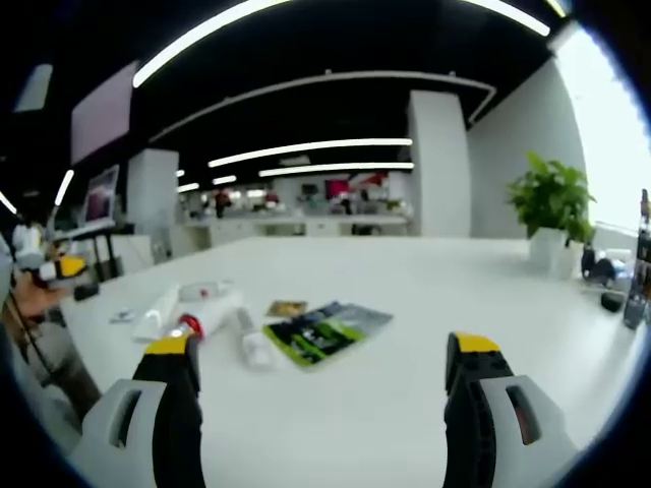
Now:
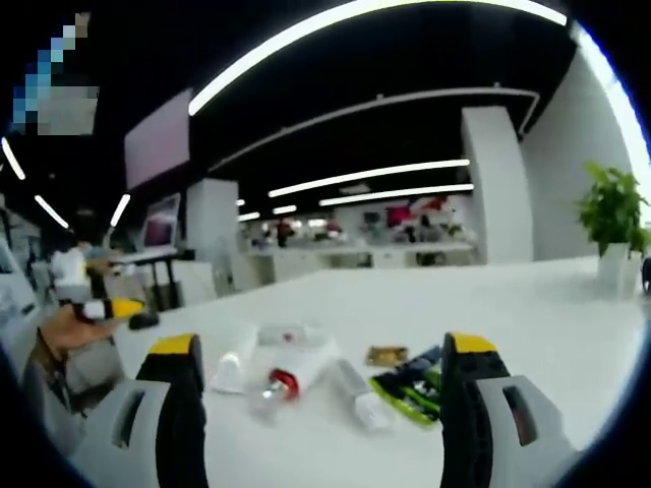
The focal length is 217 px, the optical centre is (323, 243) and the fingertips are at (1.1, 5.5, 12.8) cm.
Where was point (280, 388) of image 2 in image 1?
[187, 330]
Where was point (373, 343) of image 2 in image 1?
[278, 298]
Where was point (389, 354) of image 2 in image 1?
[288, 307]
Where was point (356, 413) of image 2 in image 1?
[243, 351]
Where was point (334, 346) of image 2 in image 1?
[237, 297]
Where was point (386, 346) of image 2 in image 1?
[288, 300]
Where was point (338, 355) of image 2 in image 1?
[239, 305]
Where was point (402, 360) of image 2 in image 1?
[299, 312]
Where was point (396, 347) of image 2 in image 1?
[297, 301]
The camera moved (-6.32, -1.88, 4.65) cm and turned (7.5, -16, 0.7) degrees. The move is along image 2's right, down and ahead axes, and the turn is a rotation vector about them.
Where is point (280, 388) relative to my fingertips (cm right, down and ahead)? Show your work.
Same point in image 1: (187, 330)
Lens distortion: too large to triangulate
Estimated depth ≈ 20.5 cm
Right of the camera ≈ -5.0 cm
Down from the camera ≈ 16.7 cm
Offset = (right, down, depth) − fingertips = (-5.0, 16.7, 20.5) − (1.1, 5.5, 12.8) = (-6.1, 11.2, 7.7) cm
Is that point where the fingertips would close? no
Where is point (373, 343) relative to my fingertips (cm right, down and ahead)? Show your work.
Same point in image 1: (278, 298)
Lens distortion: too large to triangulate
Estimated depth ≈ 35.1 cm
Right of the camera ≈ 8.9 cm
Down from the camera ≈ 17.8 cm
Offset = (right, down, depth) − fingertips = (8.9, 17.8, 35.1) − (1.1, 5.5, 12.8) = (7.8, 12.3, 22.3) cm
Is that point where the fingertips would close? no
